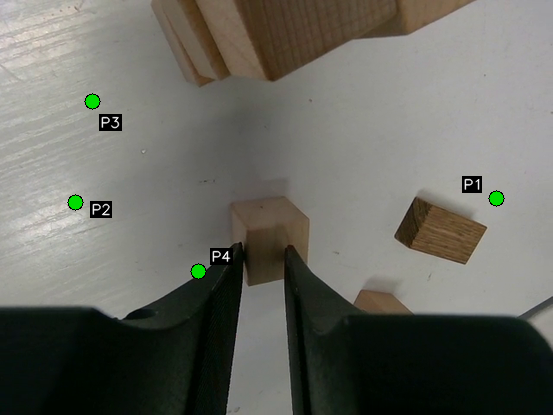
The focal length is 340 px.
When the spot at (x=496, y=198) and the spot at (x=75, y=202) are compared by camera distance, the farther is the spot at (x=496, y=198).
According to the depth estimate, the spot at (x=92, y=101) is thirteen centimetres from the camera.
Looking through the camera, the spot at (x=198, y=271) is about seventeen centimetres away.
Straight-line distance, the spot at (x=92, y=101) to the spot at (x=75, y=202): four centimetres.
